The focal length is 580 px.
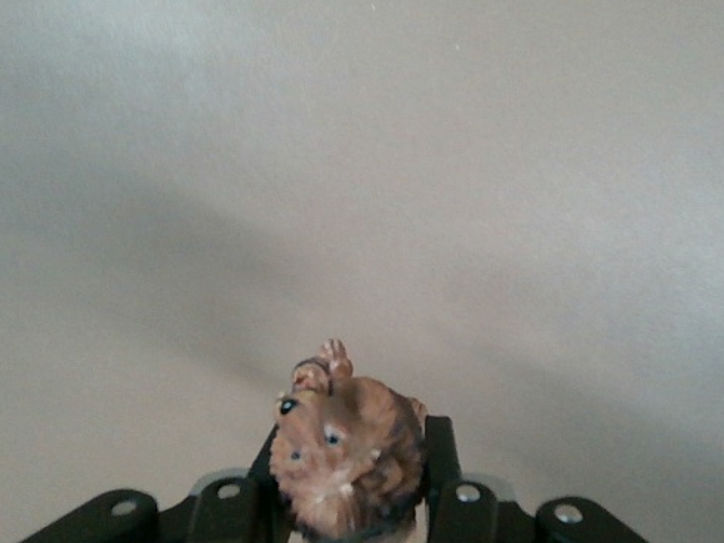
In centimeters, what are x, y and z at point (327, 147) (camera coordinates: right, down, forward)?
(-1.8, -6.6, 30.3)

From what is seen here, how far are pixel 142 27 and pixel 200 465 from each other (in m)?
0.24

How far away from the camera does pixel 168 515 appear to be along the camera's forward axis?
4.77 inches

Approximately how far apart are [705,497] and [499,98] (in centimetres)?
25.3

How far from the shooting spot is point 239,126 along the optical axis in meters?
0.30

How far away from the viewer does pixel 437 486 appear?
0.407ft

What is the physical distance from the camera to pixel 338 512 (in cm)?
11.0

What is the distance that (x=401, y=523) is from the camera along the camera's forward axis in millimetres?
123

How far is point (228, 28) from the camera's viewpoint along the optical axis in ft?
0.98

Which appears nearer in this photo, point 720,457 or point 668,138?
point 668,138

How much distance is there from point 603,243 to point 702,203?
0.183ft

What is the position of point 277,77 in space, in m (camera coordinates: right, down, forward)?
(-0.044, -0.101, 0.299)

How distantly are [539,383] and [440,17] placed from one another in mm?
203

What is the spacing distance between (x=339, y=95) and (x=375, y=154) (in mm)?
36

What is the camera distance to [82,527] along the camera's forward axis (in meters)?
0.11

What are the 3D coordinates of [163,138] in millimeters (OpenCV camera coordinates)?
(-105, -71, 310)

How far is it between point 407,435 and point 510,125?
212mm

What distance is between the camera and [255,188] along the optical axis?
1.018ft

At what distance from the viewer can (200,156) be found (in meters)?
0.31

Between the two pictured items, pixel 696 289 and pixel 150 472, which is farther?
pixel 150 472

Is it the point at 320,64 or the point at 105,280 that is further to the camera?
the point at 105,280
